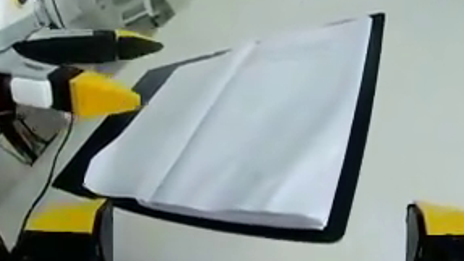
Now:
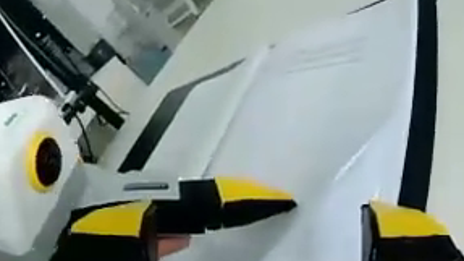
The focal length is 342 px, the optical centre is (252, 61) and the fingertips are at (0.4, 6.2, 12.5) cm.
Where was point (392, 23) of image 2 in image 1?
[351, 39]
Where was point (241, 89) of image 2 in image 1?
[229, 72]
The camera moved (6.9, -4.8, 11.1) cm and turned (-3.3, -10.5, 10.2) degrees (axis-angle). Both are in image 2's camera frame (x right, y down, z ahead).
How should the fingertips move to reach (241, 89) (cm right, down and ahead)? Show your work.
In image 1: (229, 72)
Lens distortion: small
With the camera's turn undone = (229, 72) rotated by (3.3, 10.5, -10.2) degrees = (292, 51)
Shift in x = 292 - 241 = 51 px
Pixels from centre = 292 - 252 = 40 px
Depth = (focal length * move right - pixels from centre * move ahead) / shift = (342 * 6.9 - 40 * 11.1) / 51 = (2359.8 - 444) / 51 = 1915.8 / 51 = 37.6 cm
Right of the camera = (x - centre x) * depth / focal length = (241 - 252) * 37.6 / 342 = -1.2 cm
Down from the camera = (y - centre y) * depth / focal length = (89 - 61) * 37.6 / 342 = 3.1 cm
Offset = (right, down, depth) - fingertips = (-1.2, 3.1, 37.6) - (0.4, 6.2, 12.5) = (-1.6, -3.1, 25.1) cm
Would closing now pinch that exact spot? no
